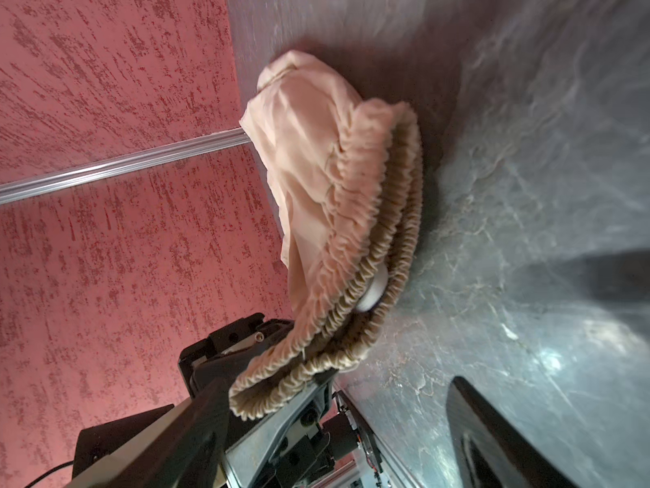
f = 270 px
How much extra depth does the surface at (x=57, y=102) have over the surface at (x=623, y=455)?
48.3cm
From where this photo was taken, how far away is the surface at (x=429, y=334)?
17.7cm
Estimate how far from the lens the surface at (x=149, y=138) is.
78.2cm
how far away is the surface at (x=484, y=90) from the camera in this shot
8.9cm
How far is the surface at (x=623, y=455) to the surface at (x=149, y=138)?
97.4cm
